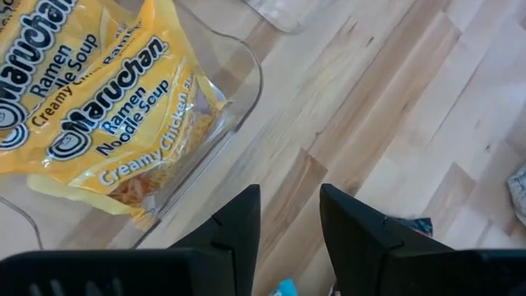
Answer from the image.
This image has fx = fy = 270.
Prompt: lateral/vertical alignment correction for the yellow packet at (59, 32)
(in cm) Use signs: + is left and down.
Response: [+14.4, -6.9]

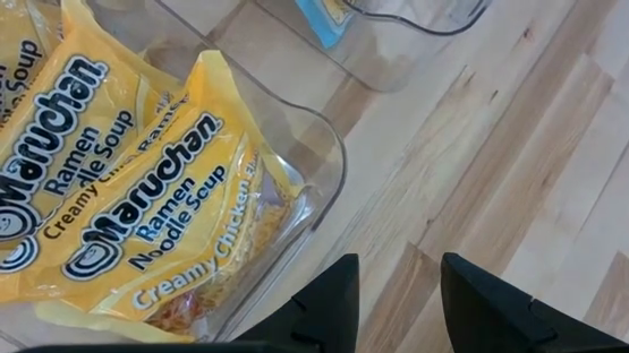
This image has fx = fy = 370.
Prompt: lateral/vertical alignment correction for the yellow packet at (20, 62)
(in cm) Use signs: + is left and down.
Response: [+18.5, -6.2]

